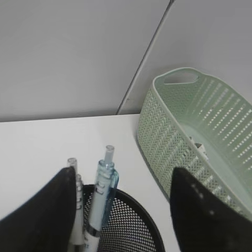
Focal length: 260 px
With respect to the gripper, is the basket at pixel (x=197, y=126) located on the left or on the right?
Right, as far as I can tell.
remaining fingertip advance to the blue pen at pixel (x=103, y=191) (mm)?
27 mm more.
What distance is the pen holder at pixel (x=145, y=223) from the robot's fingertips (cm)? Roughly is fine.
7 cm in a straight line.
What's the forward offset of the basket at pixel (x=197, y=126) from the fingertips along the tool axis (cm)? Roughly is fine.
28 cm along the approach axis.
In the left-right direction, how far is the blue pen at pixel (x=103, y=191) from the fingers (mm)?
Estimate: 11 mm to the left.
